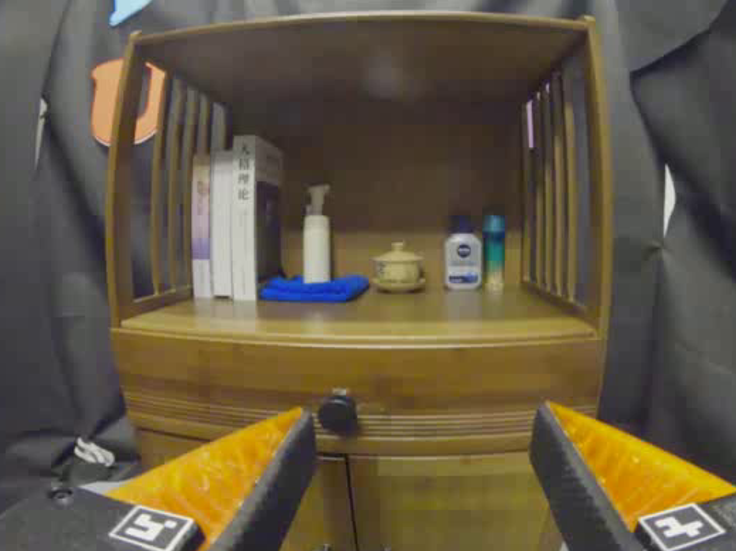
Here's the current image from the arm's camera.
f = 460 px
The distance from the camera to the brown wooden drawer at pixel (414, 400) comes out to 17.6 in.
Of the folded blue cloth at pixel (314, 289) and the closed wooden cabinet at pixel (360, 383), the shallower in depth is the closed wooden cabinet.
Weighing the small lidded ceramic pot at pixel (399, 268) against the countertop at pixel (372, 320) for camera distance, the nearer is the countertop.
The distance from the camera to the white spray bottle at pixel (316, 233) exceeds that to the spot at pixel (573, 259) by 9.3 in.
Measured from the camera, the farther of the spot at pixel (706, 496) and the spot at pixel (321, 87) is the spot at pixel (321, 87).
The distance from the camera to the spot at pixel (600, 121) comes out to 15.2 in.
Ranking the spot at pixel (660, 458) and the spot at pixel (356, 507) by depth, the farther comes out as the spot at pixel (356, 507).
